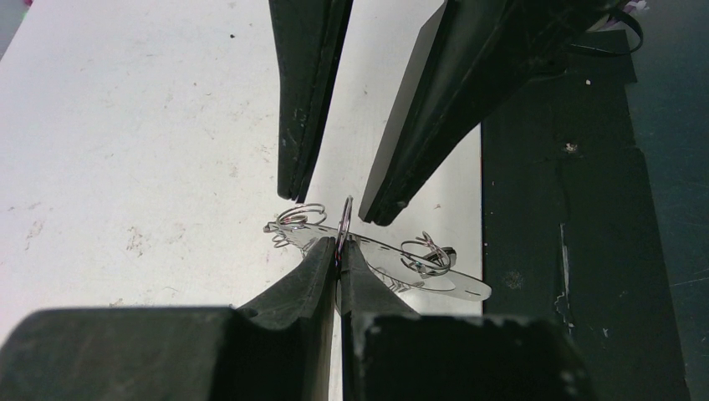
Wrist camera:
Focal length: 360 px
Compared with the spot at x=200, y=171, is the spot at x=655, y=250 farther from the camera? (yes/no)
no
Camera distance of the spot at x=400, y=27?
From where the picture was taken, the spot at x=400, y=27 is about 41.7 cm away.
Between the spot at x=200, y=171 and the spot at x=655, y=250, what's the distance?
Measured in 3D, the distance from the spot at x=200, y=171 to the spot at x=655, y=250 is 42.8 cm.
